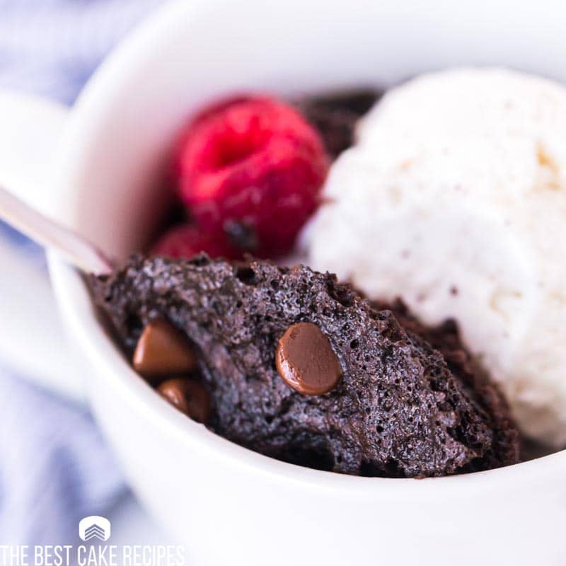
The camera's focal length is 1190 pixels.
> Which of these is closer to the viewer: the red raspberry at x=252, y=172 or the chocolate cake crumb at x=370, y=350?
The chocolate cake crumb sits closer.
> Checking: how far is the chocolate chip at x=307, y=360 from the spot at pixel x=174, y=66?
Roughly 73 mm in a straight line.
> Can you tell how far the chocolate chip at x=307, y=360 is from the camera?
138 mm from the camera.
> is the spot at pixel x=56, y=460 further away than 110 mm from cam
Yep.
> What is the depth value of the spot at pixel x=174, y=66?
Somewhere near 193 mm.
> Distance of the spot at pixel x=36, y=169 from camera < 110 mm?
Nope.
